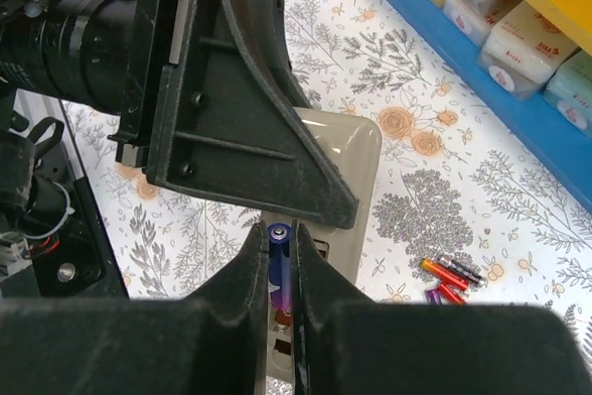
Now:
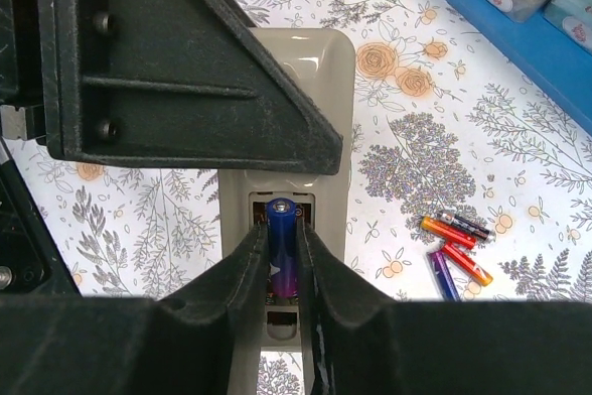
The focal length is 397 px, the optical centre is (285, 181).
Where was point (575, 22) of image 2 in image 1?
[567, 106]
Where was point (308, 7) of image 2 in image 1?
[342, 73]
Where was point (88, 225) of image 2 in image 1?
[140, 236]
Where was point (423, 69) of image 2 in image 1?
[435, 132]
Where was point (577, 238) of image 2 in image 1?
[561, 292]
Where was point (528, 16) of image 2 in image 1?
[528, 97]
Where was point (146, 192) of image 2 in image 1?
[191, 214]
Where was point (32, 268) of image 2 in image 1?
[92, 267]
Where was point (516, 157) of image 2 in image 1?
[511, 215]
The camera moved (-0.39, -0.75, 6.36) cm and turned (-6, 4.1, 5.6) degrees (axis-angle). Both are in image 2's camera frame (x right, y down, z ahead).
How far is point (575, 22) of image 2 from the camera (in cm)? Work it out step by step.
Same point in image 1: (567, 106)
Lens distortion: small
Corrected for the turn = (567, 106) rotated by (6, -4.1, -5.6) degrees = (523, 41)
Parallax in x = 523 - 575 = -52 px
Pixels from centre = 523 - 285 = 238 px
Depth = (focal length × move right - pixels from centre × move ahead) / parallax = (397 × (-0.39) - 238 × 6.36) / (-52) = (-154.83 - 1513.68) / (-52) = -1668.51 / (-52) = 32.1 cm
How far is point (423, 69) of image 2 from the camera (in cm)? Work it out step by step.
Same point in image 1: (435, 132)
Lens distortion: small
Corrected for the turn = (435, 132) rotated by (6, -4.1, -5.6) degrees = (399, 78)
Parallax in x = 399 - 423 = -24 px
Pixels from centre = 399 - 285 = 114 px
Depth = (focal length × move right - pixels from centre × move ahead) / parallax = (397 × (-0.39) - 114 × 6.36) / (-24) = (-154.83 - 725.04) / (-24) = -879.87 / (-24) = 36.7 cm
